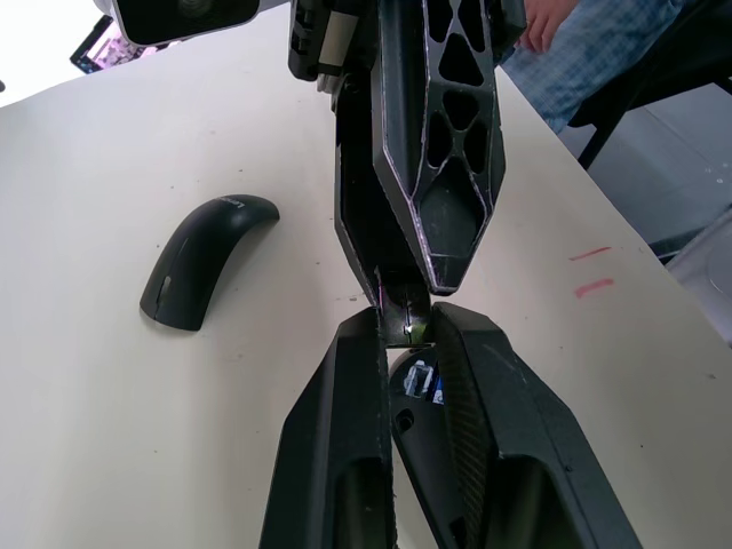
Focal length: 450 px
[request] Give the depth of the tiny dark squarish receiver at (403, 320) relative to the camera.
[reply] 104 millimeters
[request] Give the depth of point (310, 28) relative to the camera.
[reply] 125 millimeters
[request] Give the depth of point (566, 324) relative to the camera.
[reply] 224 millimeters
